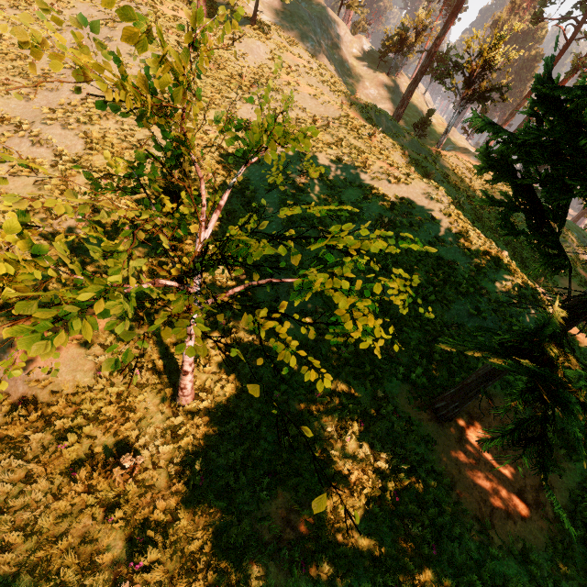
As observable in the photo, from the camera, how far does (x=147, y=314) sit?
8.58 metres

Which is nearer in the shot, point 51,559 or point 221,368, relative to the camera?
point 51,559

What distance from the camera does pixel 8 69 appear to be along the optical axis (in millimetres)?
14297

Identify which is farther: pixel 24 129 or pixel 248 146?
pixel 24 129

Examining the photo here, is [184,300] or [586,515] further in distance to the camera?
[586,515]

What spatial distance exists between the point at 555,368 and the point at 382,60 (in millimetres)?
49787

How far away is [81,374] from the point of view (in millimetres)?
7316

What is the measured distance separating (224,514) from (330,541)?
7.31 ft

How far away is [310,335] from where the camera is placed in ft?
15.8

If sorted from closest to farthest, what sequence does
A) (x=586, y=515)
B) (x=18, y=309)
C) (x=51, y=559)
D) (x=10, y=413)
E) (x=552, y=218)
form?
1. (x=18, y=309)
2. (x=51, y=559)
3. (x=552, y=218)
4. (x=10, y=413)
5. (x=586, y=515)

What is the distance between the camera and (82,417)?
6816 millimetres

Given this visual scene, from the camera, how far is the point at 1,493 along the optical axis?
561 cm

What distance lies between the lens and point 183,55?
119 inches

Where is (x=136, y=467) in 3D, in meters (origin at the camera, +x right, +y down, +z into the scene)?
(-3.23, 3.57, 6.02)

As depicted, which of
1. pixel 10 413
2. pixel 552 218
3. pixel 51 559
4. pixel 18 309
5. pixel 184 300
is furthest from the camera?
pixel 10 413

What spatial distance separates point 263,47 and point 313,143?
12721 millimetres

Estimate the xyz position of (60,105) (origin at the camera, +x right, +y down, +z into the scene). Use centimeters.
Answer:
(-1074, -863, 1350)

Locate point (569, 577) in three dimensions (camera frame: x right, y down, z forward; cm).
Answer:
(606, 625, 646)

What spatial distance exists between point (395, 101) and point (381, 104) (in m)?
2.79

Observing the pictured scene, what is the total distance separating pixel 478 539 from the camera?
6480mm

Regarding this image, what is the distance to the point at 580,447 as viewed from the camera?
12.8ft

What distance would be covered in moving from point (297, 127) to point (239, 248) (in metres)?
16.5

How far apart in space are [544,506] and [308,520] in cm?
618
